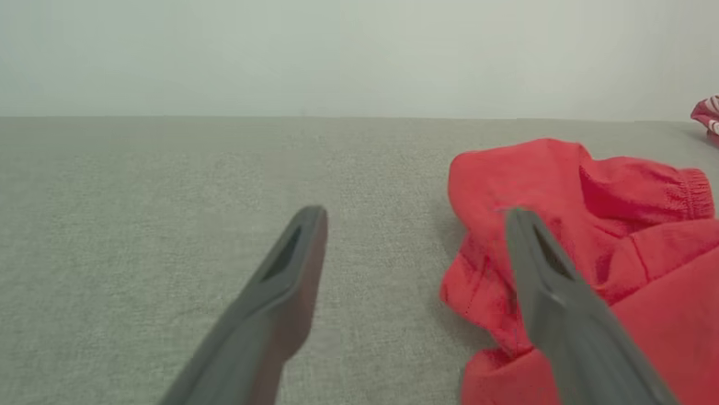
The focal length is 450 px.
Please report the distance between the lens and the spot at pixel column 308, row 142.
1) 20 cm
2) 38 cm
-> 2)
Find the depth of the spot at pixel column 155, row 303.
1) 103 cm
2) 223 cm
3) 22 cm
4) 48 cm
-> 3)
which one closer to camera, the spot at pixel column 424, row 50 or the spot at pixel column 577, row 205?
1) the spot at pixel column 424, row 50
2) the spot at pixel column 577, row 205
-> 2)
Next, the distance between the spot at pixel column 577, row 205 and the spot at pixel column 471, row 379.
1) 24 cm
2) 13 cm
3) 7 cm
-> 2)
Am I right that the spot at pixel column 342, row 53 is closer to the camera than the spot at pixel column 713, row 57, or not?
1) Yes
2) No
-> 1)
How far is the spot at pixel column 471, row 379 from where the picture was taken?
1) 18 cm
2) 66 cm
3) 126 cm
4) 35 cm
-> 1)
